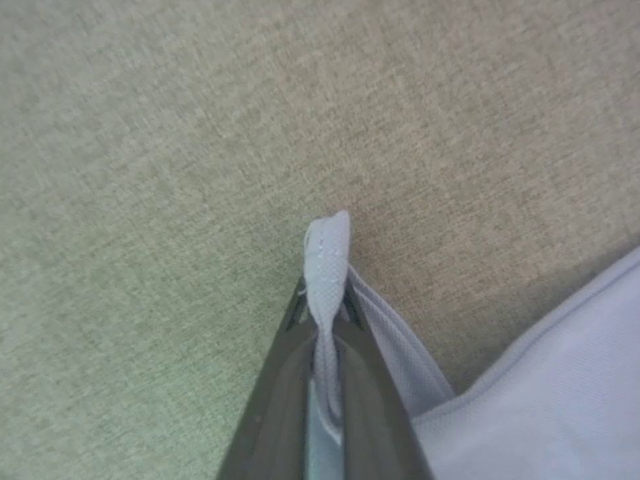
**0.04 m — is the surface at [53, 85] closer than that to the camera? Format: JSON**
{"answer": false}

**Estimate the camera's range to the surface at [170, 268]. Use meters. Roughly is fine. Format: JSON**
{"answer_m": 0.10}

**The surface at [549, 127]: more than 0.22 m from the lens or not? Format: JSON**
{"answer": false}

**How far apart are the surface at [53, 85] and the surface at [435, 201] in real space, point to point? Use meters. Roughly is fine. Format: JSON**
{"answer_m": 0.12}

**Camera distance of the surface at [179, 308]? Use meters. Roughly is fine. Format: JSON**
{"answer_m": 0.10}

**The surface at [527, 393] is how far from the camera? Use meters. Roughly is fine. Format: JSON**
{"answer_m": 0.10}

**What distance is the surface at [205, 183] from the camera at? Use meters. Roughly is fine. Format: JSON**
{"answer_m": 0.10}

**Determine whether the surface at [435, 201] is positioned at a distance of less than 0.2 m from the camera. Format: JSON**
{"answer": true}

